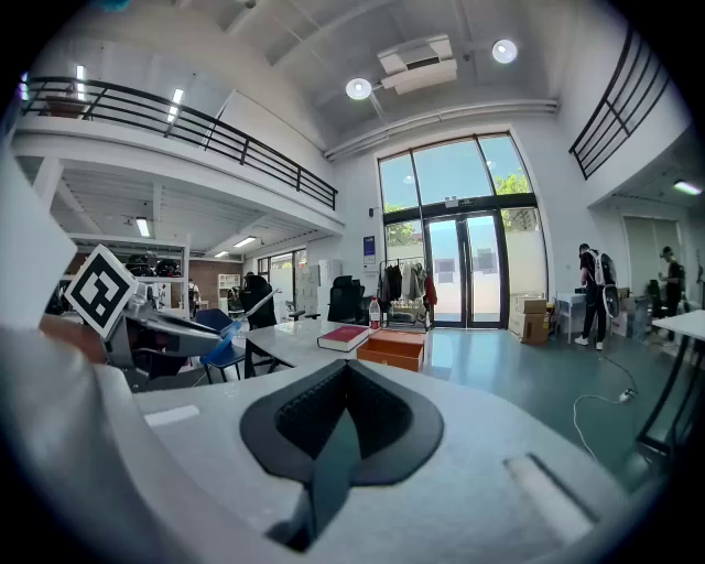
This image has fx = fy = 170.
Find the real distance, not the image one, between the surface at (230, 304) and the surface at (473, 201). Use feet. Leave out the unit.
25.4
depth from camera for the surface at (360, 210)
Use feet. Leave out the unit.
13.2
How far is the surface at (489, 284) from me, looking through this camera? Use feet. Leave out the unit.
9.0
